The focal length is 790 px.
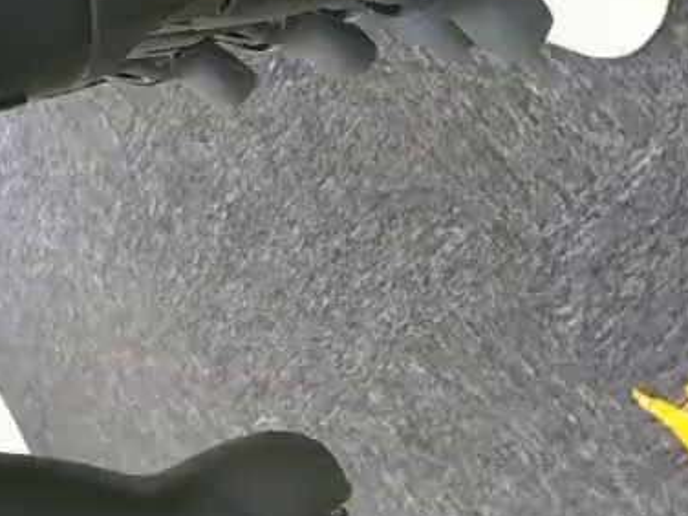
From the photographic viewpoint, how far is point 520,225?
2.358 feet

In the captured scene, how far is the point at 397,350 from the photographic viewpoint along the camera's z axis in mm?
849

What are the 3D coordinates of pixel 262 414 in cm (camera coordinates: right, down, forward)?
(-10.5, 20.2, 102.3)

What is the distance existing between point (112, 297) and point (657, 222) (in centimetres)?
80.8

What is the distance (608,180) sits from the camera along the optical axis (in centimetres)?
65.5

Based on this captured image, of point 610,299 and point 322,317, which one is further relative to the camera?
point 322,317

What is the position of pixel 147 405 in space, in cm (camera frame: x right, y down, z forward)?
(-29.5, 22.1, 118.6)

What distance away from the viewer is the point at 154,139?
1023 millimetres

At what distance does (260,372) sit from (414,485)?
246 millimetres

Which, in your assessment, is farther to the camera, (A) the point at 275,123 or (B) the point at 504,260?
(A) the point at 275,123

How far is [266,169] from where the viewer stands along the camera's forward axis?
2.980ft

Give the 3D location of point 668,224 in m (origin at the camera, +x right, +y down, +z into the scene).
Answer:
(0.262, -0.027, 0.632)

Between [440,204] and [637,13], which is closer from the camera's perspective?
[637,13]

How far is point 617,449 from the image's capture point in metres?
0.710

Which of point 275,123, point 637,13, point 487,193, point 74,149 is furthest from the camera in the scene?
point 74,149

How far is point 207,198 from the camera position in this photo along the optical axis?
983mm

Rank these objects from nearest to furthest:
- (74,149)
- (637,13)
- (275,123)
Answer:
(637,13)
(275,123)
(74,149)

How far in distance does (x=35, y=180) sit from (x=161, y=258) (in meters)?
0.307

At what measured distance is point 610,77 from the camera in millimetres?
636

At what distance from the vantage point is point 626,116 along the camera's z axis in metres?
0.633

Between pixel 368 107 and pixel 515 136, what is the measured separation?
165 millimetres

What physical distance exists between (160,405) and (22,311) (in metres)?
0.362

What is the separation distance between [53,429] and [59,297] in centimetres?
27.9
